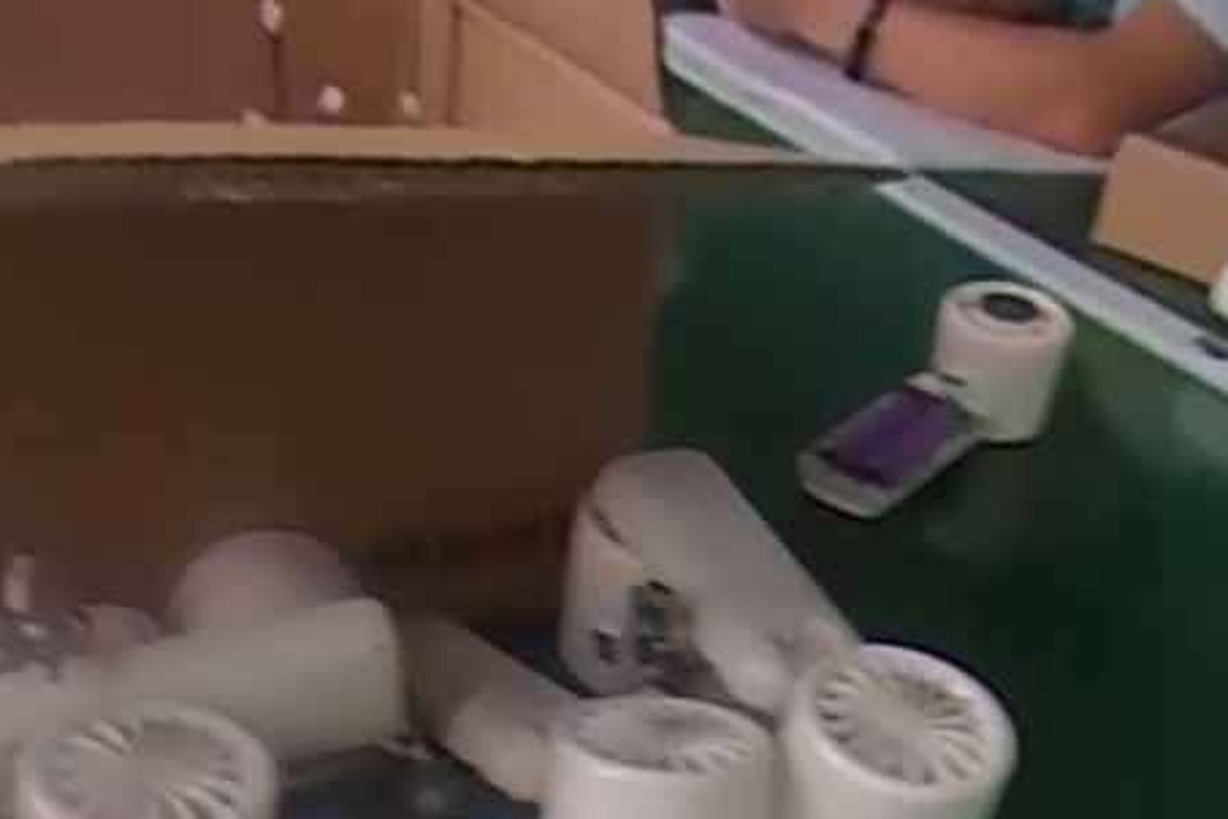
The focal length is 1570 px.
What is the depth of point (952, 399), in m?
0.659
